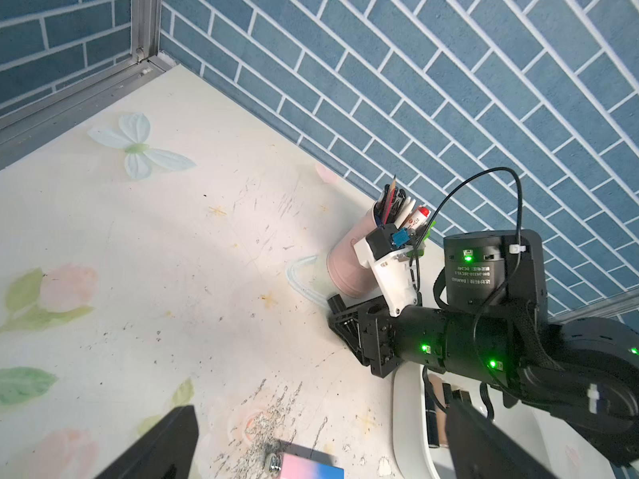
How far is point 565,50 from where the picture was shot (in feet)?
1.360

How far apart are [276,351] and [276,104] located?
0.449 m

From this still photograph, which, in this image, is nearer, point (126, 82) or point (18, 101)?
point (18, 101)

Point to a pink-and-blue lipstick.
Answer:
(306, 467)

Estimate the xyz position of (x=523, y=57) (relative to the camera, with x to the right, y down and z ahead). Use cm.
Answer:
(31.4, -26.1, 42.9)

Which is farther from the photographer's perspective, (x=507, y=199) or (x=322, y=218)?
(x=507, y=199)

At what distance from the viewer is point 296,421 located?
27.7 cm

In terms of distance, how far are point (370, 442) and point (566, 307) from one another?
770mm

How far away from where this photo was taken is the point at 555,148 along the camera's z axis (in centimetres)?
49.8

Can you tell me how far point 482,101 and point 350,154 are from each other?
0.249 metres

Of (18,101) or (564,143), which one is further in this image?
(564,143)

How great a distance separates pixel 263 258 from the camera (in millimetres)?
367

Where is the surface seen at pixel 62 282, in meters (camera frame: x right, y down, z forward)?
(-0.232, 0.036, 0.240)

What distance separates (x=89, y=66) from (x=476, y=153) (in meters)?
0.680

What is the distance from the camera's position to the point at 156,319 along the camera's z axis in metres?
0.262

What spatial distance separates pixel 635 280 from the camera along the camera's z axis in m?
0.641

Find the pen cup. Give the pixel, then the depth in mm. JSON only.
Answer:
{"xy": [346, 265], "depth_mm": 388}

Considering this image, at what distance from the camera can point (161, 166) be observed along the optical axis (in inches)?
14.26

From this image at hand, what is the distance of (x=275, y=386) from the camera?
11.21 inches
